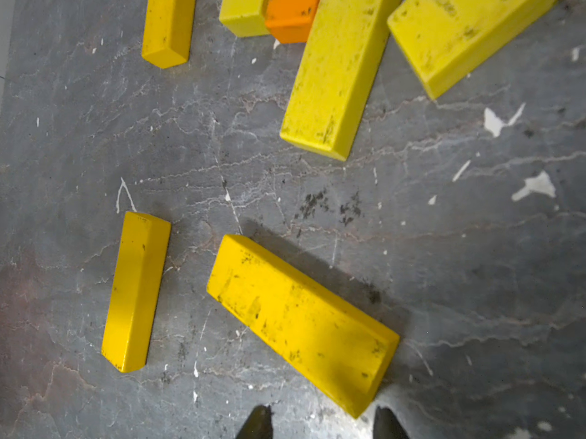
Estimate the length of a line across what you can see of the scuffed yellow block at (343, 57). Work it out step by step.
True size: about 3.1 cm
Edges: (306, 45), (377, 68)
Apparent size = sqrt((377 - 306)^2 + (68 - 45)^2) = 75 px
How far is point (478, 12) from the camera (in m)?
0.09
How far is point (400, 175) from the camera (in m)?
0.12
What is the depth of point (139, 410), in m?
0.20
